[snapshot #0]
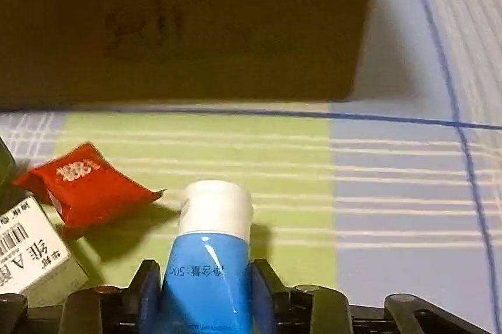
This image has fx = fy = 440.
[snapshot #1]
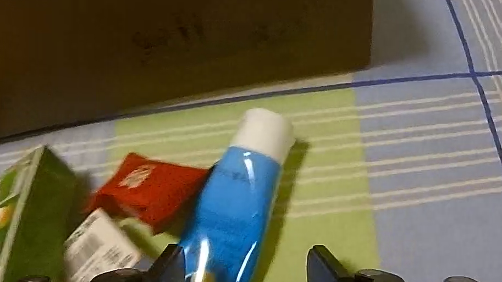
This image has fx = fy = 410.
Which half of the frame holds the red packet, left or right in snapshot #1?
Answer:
left
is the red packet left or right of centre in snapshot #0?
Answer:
left
